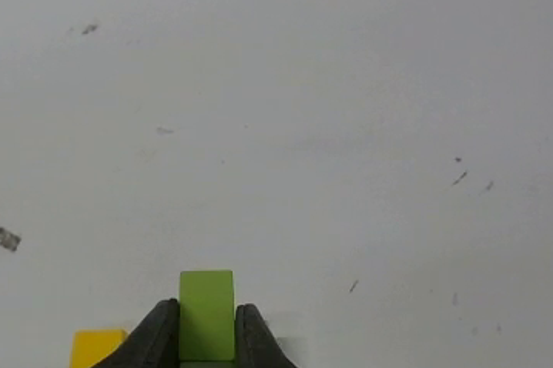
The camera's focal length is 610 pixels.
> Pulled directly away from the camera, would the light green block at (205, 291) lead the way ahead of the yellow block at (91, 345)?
No
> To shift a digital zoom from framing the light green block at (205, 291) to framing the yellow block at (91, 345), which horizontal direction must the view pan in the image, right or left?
Left
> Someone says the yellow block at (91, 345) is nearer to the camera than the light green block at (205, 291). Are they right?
No
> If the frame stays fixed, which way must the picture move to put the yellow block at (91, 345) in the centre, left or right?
Right
